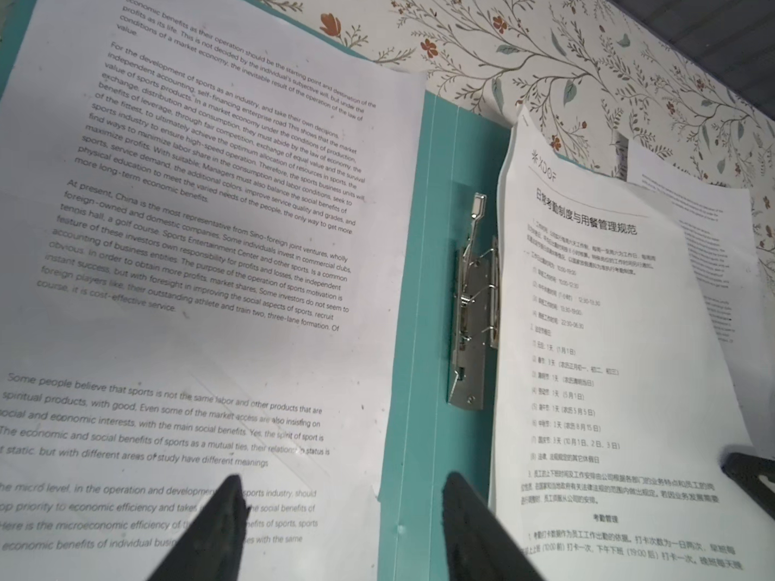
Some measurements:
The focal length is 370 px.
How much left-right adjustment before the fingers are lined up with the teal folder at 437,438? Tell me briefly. I'd say 6.0 cm right.
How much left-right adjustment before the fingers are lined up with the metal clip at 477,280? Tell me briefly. I'd say 9.5 cm right.
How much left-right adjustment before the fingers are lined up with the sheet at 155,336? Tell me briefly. I'd say 8.6 cm left.
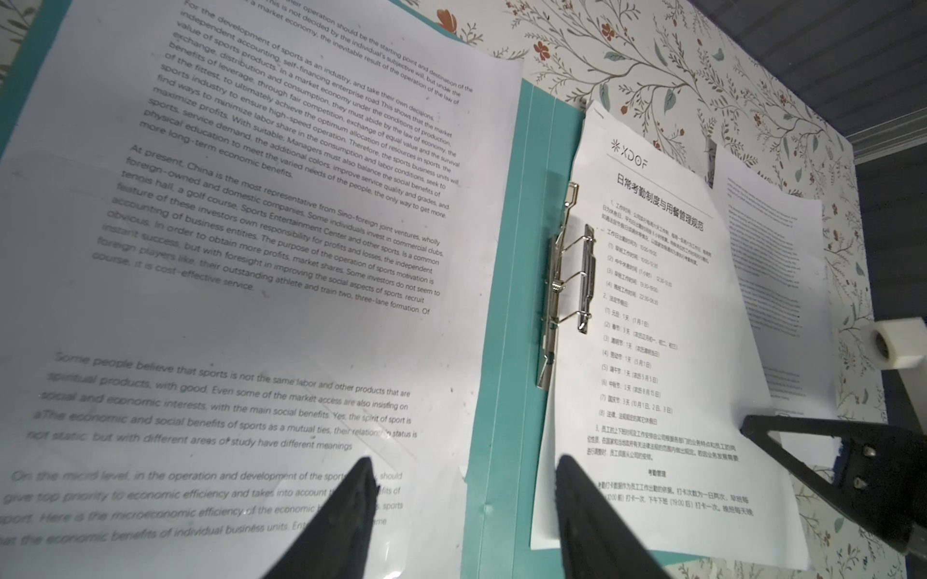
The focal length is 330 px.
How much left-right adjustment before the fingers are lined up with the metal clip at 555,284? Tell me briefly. I'd say 6.3 cm right.
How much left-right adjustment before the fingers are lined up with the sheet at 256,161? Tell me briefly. I'd say 9.9 cm left.
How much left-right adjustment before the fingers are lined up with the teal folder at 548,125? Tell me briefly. I'd say 6.6 cm right.
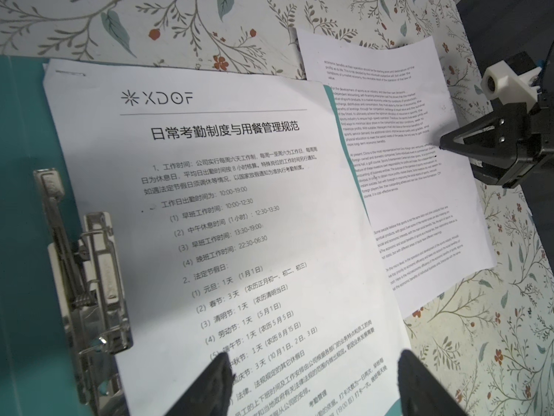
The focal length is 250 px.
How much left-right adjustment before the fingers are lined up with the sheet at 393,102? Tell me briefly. I'd say 10.7 cm right.
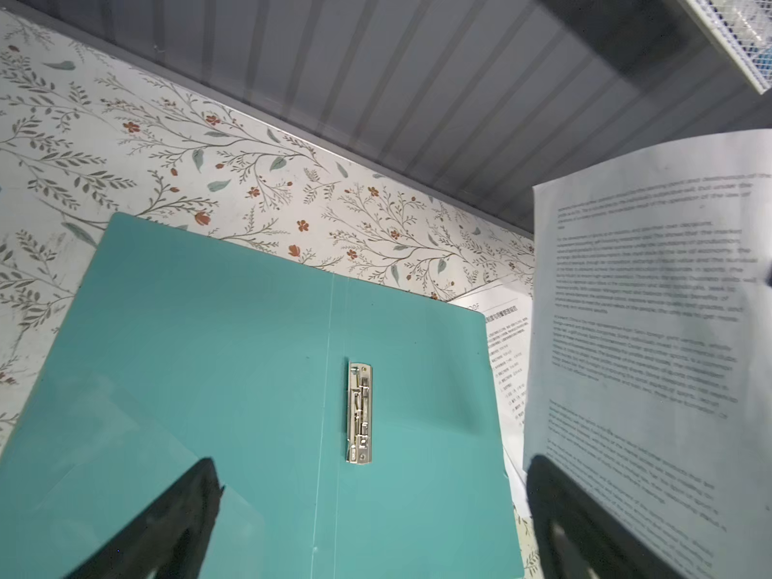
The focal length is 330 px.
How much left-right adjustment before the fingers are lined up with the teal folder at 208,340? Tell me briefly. I'd say 15.6 cm left.
